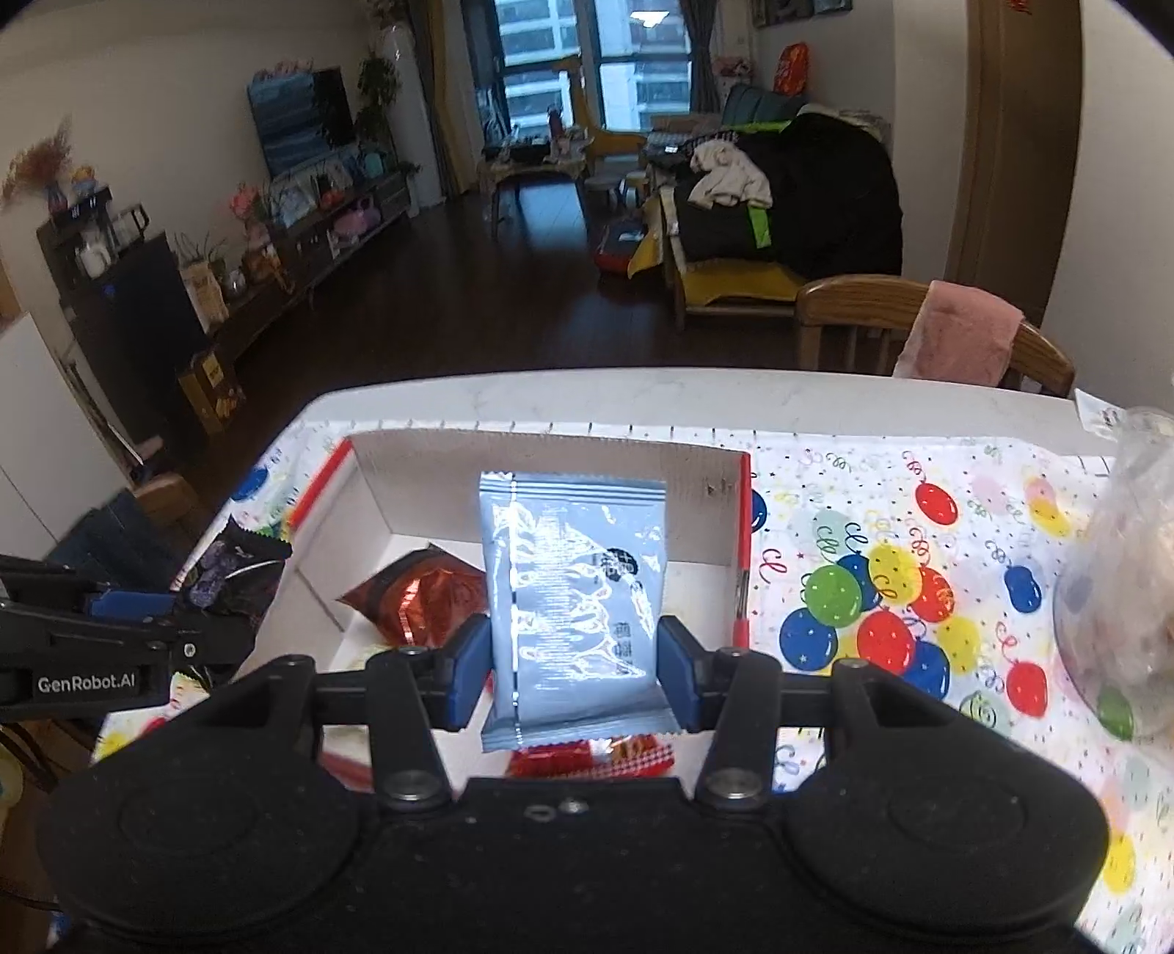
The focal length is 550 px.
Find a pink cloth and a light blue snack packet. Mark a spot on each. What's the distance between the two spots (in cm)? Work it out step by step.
Pink cloth: at (963, 329), depth: about 60.5 cm
Light blue snack packet: at (572, 548), depth: about 15.3 cm
Gap across the image: about 60.7 cm
Depth gap = 60.5 - 15.3 = 45.2 cm
Straight-line distance = sqrt(gap across the image^2 + depth gap^2) = sqrt(60.7^2 + 45.2^2) = 75.7 cm
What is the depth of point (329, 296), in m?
2.91
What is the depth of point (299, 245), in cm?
265.2
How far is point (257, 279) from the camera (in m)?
2.39
